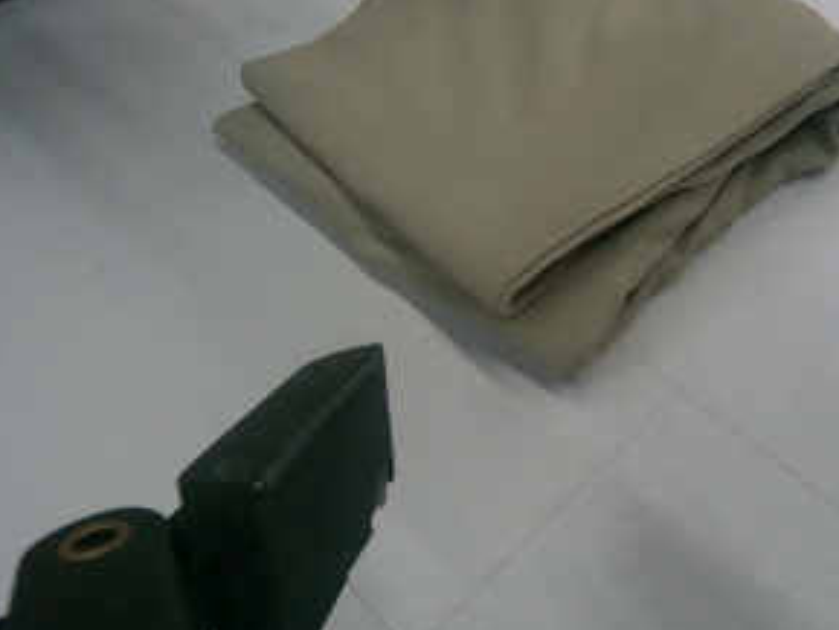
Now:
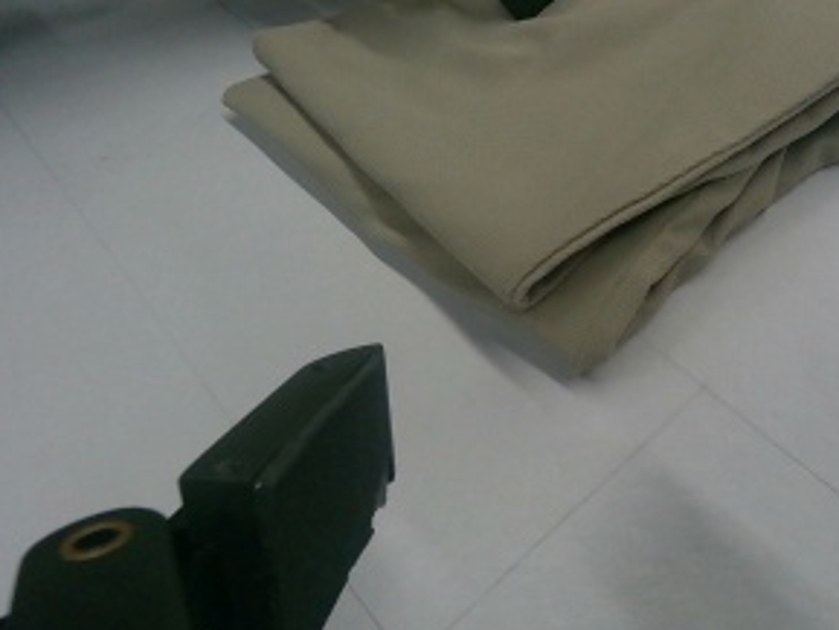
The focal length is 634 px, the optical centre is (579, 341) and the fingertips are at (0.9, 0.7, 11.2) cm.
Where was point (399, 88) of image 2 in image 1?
[386, 112]
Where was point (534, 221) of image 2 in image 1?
[517, 233]
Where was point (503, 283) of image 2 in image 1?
[489, 290]
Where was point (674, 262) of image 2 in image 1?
[649, 271]
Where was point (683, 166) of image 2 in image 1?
[655, 179]
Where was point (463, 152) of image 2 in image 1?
[448, 170]
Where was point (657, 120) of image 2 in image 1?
[630, 137]
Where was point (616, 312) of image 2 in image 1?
[596, 318]
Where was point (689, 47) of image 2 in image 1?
[657, 69]
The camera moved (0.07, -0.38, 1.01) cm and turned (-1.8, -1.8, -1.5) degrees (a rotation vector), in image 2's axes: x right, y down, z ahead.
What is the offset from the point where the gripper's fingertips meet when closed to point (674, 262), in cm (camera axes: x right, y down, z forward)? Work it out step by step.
Match in image 1: (649, 271)
Lens distortion: small
Corrected for the turn = (649, 271) rotated by (1.8, 1.8, 1.5) degrees = (672, 253)
Shift in y = 253 − 262 = -9 px, too small to triangulate
Depth ≈ 16.6 cm
Right of the camera = (x − centre x) × depth / focal length = (674 − 579) × 16.6 / 634 = 2.5 cm
Down from the camera = (y − centre y) × depth / focal length = (262 − 341) × 16.6 / 634 = -2.1 cm
From the fingertips = (right, down, depth) − fingertips = (2.5, -2.1, 16.6) − (0.9, 0.7, 11.2) = (1.6, -2.8, 5.4) cm
Between the fingers? no
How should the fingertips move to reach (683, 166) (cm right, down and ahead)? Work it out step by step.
Match in image 1: (655, 179)
Lens distortion: small
Corrected for the turn = (655, 179) rotated by (1.8, 1.8, 1.5) degrees = (681, 159)
Shift in y = 159 − 166 = -7 px, too small to triangulate
Depth ≈ 15.9 cm
Right of the camera = (x − centre x) × depth / focal length = (683 − 579) × 15.9 / 634 = 2.6 cm
Down from the camera = (y − centre y) × depth / focal length = (166 − 341) × 15.9 / 634 = -4.4 cm
From the fingertips = (right, down, depth) − fingertips = (2.6, -4.4, 15.9) − (0.9, 0.7, 11.2) = (1.7, -5.1, 4.7) cm
Between the fingers? no
